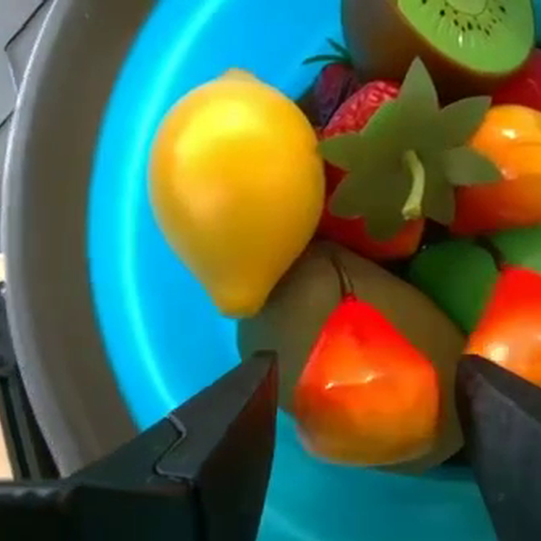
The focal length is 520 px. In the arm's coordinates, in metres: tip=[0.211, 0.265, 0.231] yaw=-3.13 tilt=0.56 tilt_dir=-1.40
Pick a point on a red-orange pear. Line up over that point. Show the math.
Red-orange pear: at (361, 384)
Going straight down, the gripper lands at: (367, 384)
Error right in the image ≈ 0.000 m
Error up in the image ≈ 0.000 m
Image right, in the arm's axes = (cos(yaw), sin(yaw)) = (cos(-3.13), sin(-3.13)) = (-1.000, -0.012)
Image up, in the arm's axes = (-sin(yaw), cos(yaw)) = (0.012, -1.000)
Move = error right × image right + error up × image up = 0.000 × (-1.000, -0.012) + 0.000 × (0.012, -1.000) = (0.000, 0.000) m
Target = tip + move = (0.211, 0.265) + (0.000, 0.000) = (0.211, 0.265) m
Distance to move = √(0.000² + 0.000²) = 0.000 m
Already lined up (within 0.02 m)? 0.000 < 0.02, so yes
